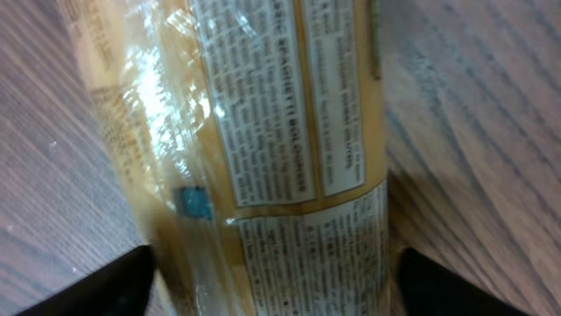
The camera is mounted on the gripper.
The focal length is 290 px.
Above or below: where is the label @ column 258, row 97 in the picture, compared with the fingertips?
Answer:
above
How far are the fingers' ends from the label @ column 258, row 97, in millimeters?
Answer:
62 mm
